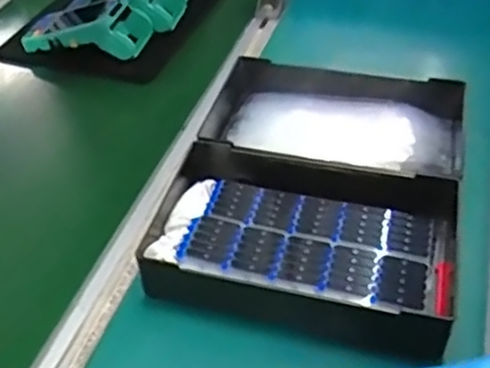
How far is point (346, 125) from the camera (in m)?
0.632
